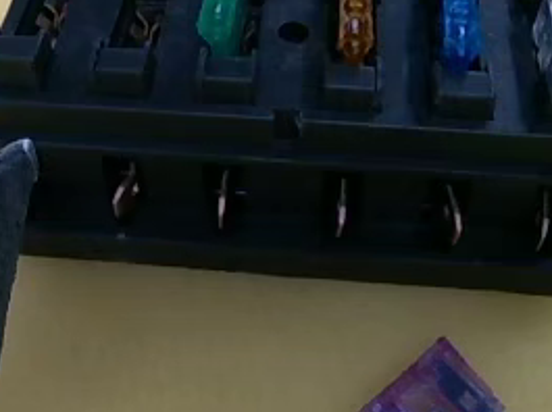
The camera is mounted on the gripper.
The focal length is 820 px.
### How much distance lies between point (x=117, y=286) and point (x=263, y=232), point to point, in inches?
About 1.0 in, straight-line.

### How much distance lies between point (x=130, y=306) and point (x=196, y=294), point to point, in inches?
About 0.4 in, straight-line.

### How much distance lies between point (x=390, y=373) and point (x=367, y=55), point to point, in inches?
About 1.8 in, straight-line.

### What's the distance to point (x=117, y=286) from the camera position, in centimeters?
Around 13.1 cm.

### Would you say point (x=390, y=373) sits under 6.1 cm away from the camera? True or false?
false

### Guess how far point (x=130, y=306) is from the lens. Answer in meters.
It's 0.129 m away.

